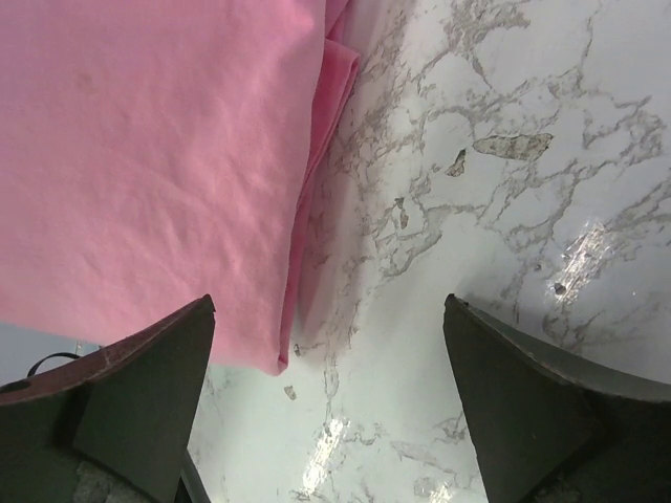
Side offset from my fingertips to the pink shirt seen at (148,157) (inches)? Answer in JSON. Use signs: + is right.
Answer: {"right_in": -3.4}
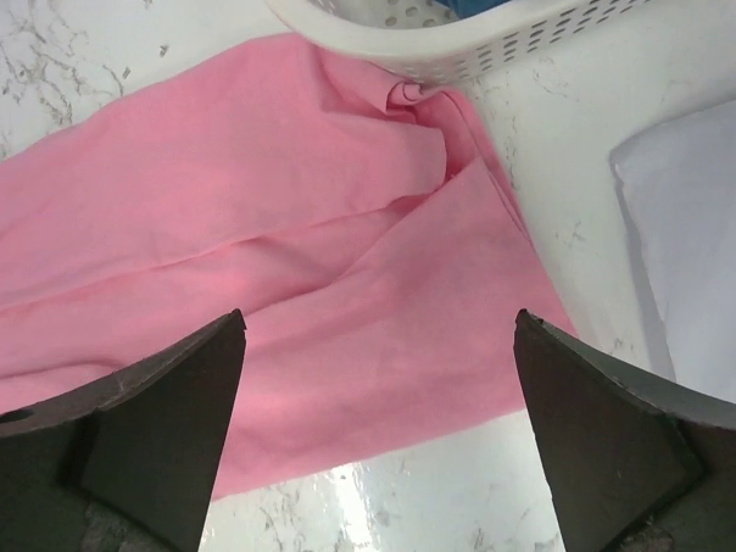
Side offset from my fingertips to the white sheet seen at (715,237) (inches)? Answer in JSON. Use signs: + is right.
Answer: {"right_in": 5.8}
